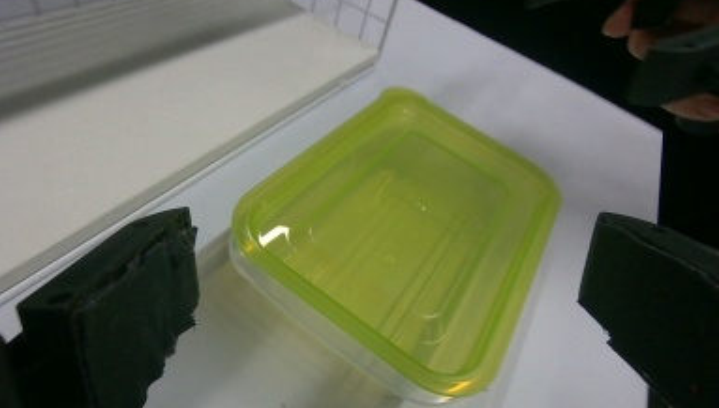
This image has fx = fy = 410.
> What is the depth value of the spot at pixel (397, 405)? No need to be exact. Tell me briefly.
Roughly 170 mm from the viewpoint.
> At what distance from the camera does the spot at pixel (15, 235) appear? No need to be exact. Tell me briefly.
157 mm, roughly.
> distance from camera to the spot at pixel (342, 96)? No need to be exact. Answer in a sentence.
It's about 312 mm away.
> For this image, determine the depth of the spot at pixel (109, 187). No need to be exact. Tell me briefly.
Roughly 184 mm.
